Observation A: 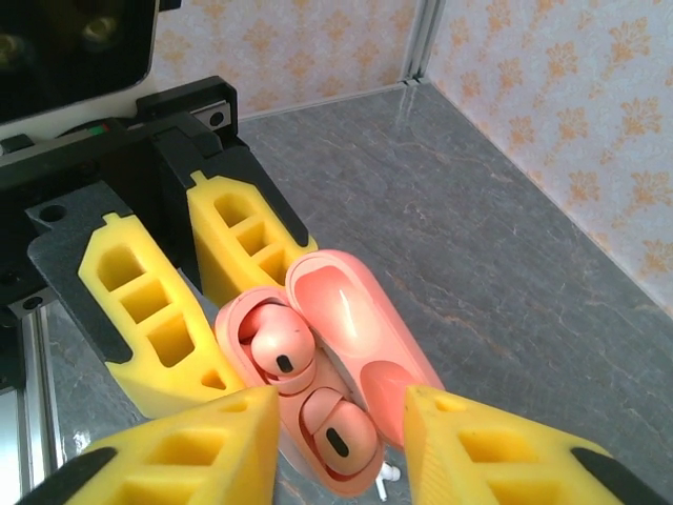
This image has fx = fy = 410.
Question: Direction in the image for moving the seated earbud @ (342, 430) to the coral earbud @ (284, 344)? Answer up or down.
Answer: Up

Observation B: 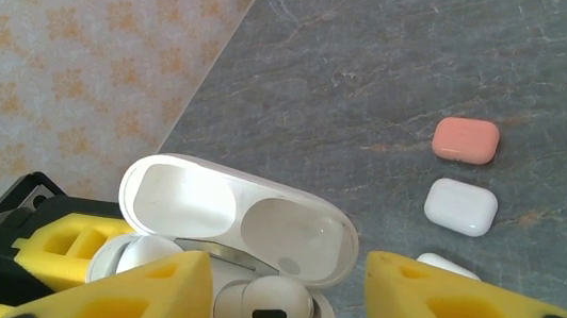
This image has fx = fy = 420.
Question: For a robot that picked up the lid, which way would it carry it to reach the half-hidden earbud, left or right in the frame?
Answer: Right

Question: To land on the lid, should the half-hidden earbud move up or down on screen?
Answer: Up

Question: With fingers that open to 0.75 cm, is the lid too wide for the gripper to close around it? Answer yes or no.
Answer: Yes

